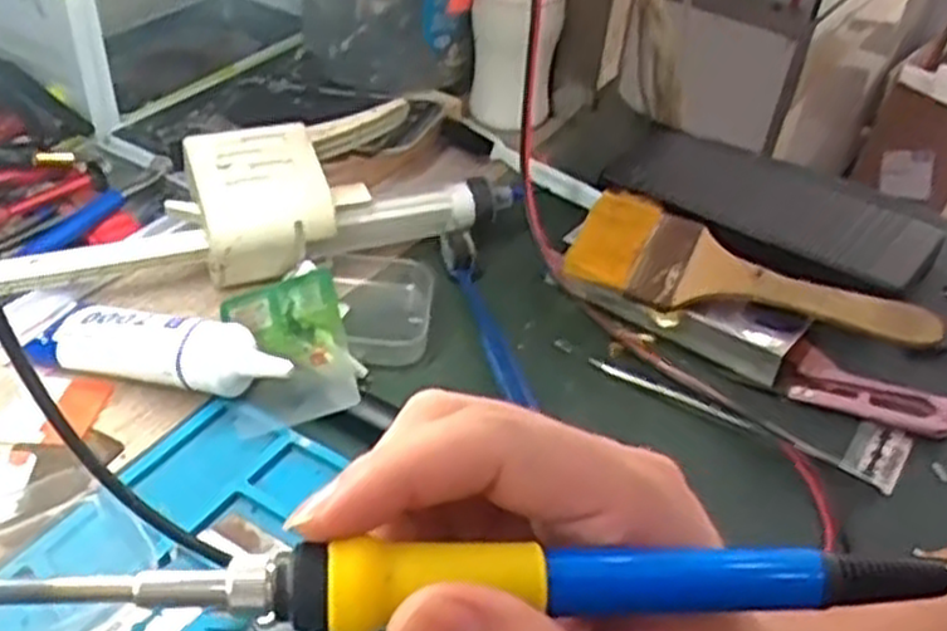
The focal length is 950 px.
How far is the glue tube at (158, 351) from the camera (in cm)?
39.8
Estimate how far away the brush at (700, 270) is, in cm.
43.8
